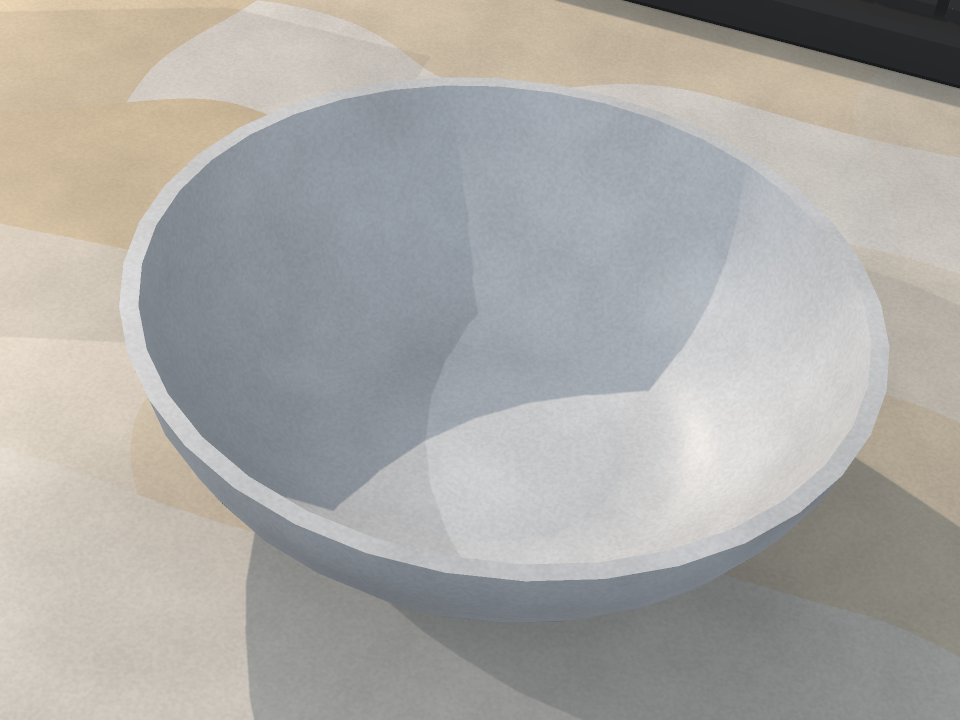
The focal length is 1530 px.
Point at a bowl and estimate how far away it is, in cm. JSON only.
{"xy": [502, 345], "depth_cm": 30.0}
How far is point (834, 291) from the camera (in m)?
0.27
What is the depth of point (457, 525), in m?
0.26
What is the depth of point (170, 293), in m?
0.26
